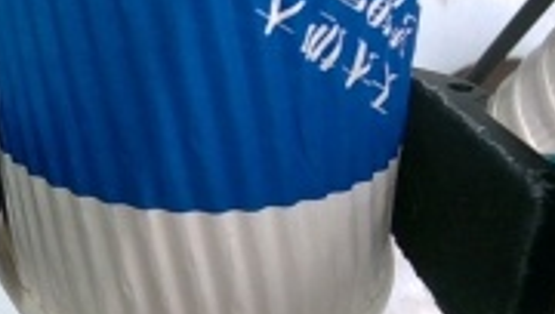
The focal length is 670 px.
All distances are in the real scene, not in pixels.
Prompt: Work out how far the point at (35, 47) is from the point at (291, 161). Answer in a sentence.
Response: The real-world distance between the point at (35, 47) and the point at (291, 161) is approximately 3.4 centimetres.

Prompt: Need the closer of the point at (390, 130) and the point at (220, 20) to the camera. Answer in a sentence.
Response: Comparing the point at (390, 130) with the point at (220, 20), the nearer to the camera is the point at (220, 20).

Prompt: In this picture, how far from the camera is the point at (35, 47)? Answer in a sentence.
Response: Seen from the camera, the point at (35, 47) lies at a depth of 7.7 centimetres.

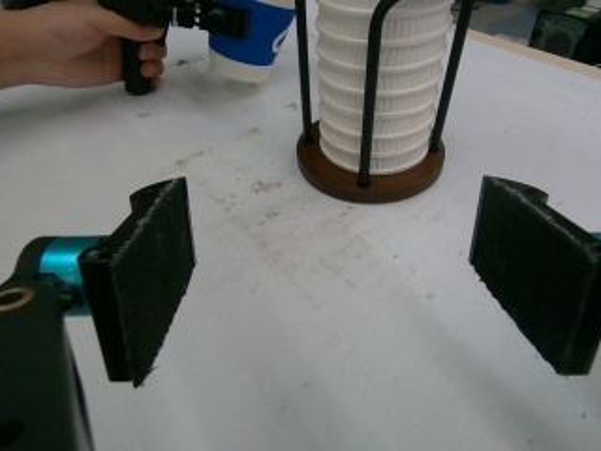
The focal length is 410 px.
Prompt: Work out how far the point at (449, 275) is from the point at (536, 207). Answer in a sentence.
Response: The real-world distance between the point at (449, 275) and the point at (536, 207) is approximately 14.6 centimetres.

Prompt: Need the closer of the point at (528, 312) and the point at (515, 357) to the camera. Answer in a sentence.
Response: Comparing the point at (528, 312) with the point at (515, 357), the nearer to the camera is the point at (528, 312).

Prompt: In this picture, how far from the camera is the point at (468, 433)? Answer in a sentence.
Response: Seen from the camera, the point at (468, 433) lies at a depth of 16.7 centimetres.

